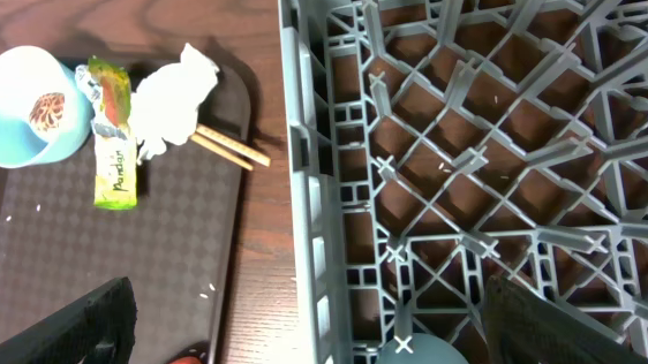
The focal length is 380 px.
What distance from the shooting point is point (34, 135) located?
385mm

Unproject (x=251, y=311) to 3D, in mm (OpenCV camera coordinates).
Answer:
(-64, 116, 335)

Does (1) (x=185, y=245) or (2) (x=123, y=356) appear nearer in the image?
(2) (x=123, y=356)

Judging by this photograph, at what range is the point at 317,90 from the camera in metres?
0.315

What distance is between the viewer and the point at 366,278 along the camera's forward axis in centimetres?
30.4

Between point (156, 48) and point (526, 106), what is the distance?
350 mm

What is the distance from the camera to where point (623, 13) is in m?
0.273

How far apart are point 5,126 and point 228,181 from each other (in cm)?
25.0

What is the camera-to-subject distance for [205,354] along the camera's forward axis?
0.335 m

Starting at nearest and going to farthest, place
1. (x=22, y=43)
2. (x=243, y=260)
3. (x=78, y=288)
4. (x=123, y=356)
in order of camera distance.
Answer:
(x=123, y=356) < (x=243, y=260) < (x=78, y=288) < (x=22, y=43)

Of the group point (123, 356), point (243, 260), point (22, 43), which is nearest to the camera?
point (123, 356)

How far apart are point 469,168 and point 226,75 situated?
0.777 ft

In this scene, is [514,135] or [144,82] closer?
[514,135]

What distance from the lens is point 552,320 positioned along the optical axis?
0.075 m

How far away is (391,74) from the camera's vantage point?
315 mm

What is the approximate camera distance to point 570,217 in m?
0.277

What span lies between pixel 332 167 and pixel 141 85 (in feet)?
0.650

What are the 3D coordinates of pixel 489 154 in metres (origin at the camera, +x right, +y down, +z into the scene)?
(0.129, -0.021, 0.295)

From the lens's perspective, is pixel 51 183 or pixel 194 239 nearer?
pixel 194 239

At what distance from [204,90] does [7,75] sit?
21.6cm

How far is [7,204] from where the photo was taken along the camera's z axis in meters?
0.401

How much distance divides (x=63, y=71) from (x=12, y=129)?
0.332 ft

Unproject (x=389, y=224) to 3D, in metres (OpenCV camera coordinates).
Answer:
(0.053, 0.034, 0.310)
